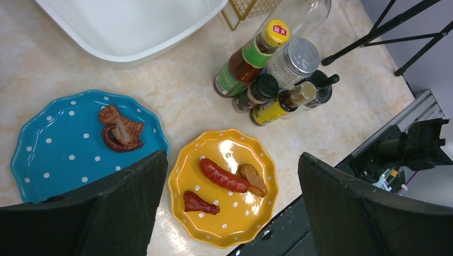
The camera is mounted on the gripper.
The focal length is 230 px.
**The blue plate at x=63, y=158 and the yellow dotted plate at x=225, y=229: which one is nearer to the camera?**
the blue plate

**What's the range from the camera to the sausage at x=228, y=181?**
0.377 m

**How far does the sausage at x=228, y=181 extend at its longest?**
0.092 m

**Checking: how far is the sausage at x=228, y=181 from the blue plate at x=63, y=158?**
0.245 m

